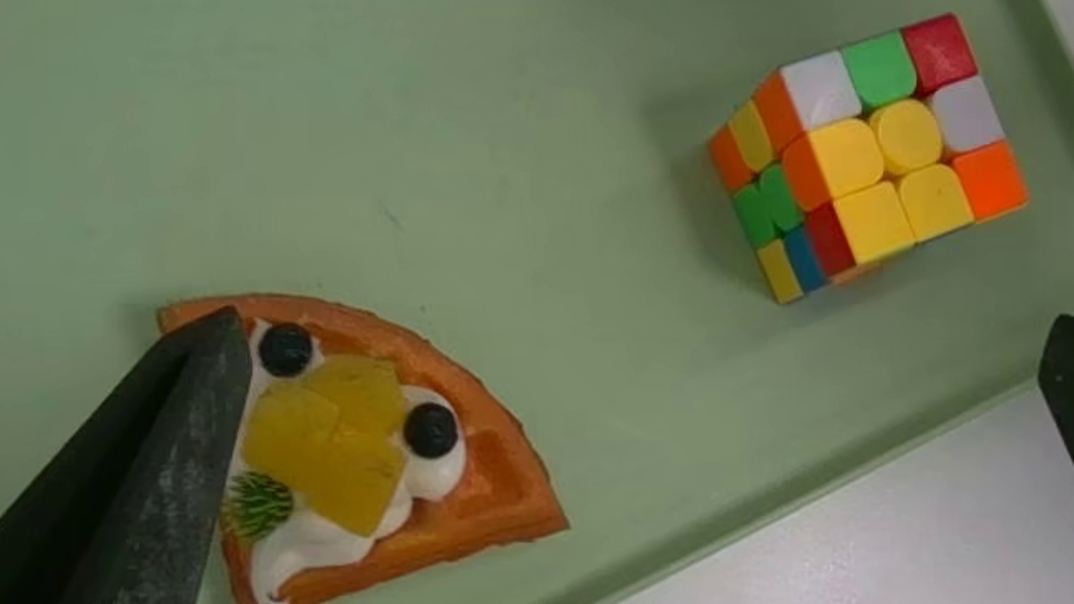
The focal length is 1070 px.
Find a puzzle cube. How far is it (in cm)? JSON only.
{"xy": [864, 160], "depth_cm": 27.4}
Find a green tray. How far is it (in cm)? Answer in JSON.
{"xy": [118, 43], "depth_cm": 29.4}
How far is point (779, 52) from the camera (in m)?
0.334
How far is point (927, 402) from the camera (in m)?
0.331
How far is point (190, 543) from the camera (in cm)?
10.4
